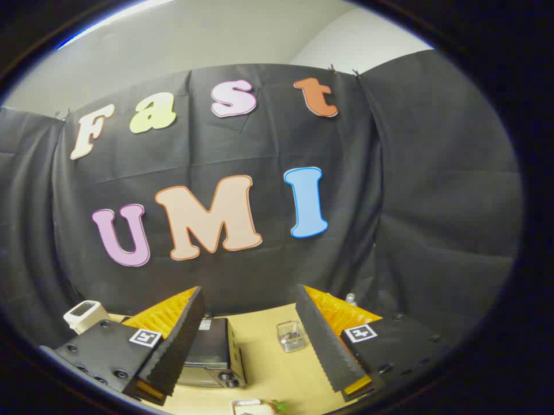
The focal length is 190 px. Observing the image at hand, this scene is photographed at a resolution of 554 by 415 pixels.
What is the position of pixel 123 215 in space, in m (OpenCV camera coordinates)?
(-0.634, 0.033, 0.600)

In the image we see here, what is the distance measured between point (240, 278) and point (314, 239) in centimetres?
36.9

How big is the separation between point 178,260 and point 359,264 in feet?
2.903

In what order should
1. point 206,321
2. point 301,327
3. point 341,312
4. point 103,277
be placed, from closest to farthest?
point 341,312 < point 206,321 < point 301,327 < point 103,277

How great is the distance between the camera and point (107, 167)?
1.882 ft

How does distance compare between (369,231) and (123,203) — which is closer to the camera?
(123,203)

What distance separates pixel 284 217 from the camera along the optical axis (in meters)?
0.767

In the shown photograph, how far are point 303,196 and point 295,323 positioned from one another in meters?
0.561

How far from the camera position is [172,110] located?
2.125ft

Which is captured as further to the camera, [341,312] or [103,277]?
[103,277]

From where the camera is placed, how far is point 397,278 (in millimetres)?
768

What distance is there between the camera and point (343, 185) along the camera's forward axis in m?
0.845

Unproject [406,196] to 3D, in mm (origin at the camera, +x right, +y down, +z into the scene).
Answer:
(616, -64, 740)

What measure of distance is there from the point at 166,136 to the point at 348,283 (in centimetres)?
117.5

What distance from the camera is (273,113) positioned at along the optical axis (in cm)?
75.8

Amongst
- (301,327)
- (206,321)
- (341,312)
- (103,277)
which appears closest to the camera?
(341,312)

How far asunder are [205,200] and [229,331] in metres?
0.532

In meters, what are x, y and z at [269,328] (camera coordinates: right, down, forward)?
(-0.010, 0.541, 0.598)

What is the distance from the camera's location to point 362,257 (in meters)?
0.906

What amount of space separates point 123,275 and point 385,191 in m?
1.352

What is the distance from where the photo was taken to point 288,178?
770 mm

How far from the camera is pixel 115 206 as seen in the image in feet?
1.937

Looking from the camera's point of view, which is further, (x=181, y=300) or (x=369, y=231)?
(x=369, y=231)
